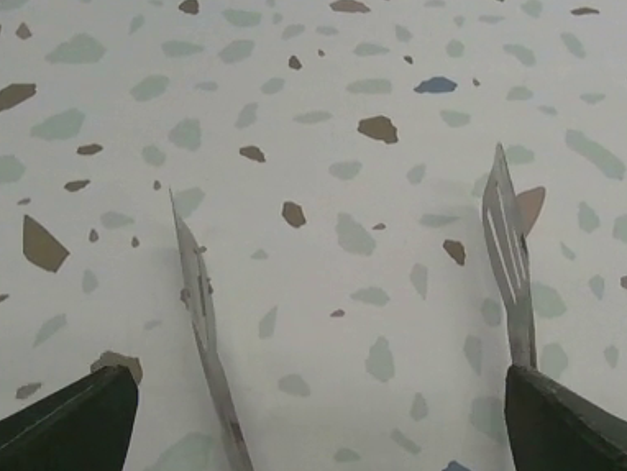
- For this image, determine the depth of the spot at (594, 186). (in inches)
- Its depth is about 10.2in.
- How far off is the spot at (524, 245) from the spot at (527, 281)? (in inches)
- The distance is about 0.6in.
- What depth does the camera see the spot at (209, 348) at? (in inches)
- Its depth is about 8.9in.
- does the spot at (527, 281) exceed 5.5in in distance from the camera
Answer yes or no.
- yes
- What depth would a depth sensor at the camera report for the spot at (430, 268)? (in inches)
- I'd estimate 9.4in.
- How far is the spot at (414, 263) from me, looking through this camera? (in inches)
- Approximately 9.5in.
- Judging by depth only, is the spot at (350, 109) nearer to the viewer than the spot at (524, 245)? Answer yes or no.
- no
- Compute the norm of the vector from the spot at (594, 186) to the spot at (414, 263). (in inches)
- Best guess: 3.4in.
